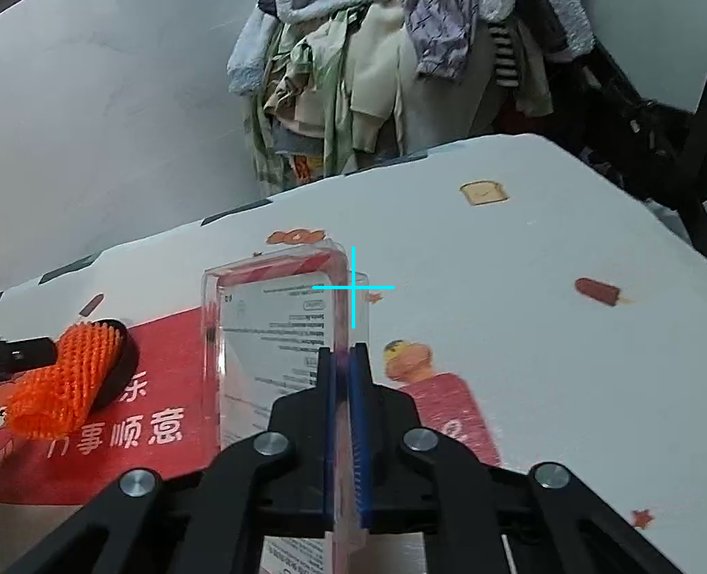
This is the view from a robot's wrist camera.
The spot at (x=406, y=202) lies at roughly 40.7 centimetres from the camera.
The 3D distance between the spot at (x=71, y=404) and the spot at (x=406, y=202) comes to 33.9 centimetres.
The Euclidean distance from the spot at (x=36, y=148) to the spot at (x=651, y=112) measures 140.6 centimetres.
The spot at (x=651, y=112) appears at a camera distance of 58.4 centimetres.
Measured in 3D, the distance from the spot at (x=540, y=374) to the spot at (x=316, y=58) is 60.8 centimetres.
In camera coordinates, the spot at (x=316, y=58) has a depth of 62.7 centimetres.
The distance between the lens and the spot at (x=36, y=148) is 83.2 centimetres.
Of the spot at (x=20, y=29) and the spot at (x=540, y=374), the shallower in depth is the spot at (x=540, y=374).
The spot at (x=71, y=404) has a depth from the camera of 22.3 centimetres.
